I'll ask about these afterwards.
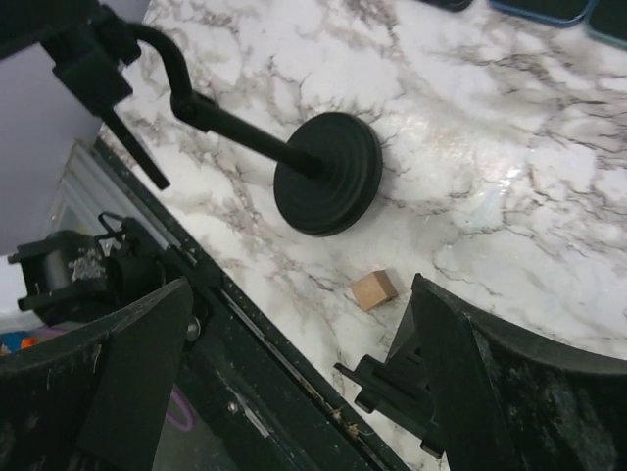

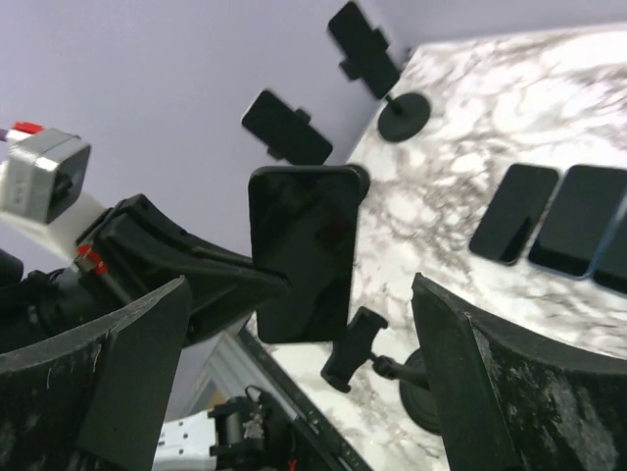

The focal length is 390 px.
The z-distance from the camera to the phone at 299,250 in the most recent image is 0.26 m.
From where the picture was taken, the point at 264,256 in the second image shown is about 0.26 m away.
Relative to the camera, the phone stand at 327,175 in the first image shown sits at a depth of 0.34 m.
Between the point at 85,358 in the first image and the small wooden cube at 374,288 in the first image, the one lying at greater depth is the small wooden cube at 374,288 in the first image.
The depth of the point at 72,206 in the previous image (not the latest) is 0.60 m.
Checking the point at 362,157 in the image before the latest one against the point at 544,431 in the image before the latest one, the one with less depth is the point at 544,431 in the image before the latest one.
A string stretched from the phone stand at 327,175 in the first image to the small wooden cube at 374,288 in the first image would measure 0.11 m.
